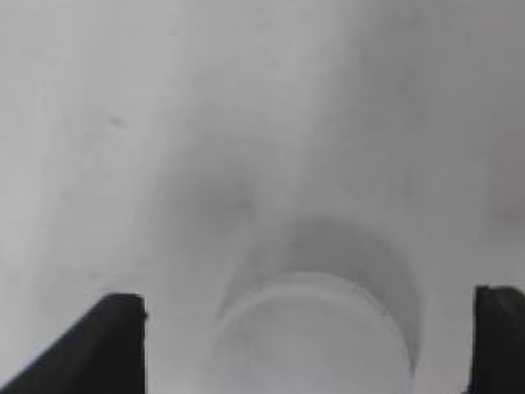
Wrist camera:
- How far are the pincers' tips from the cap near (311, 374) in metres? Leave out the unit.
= 0.020
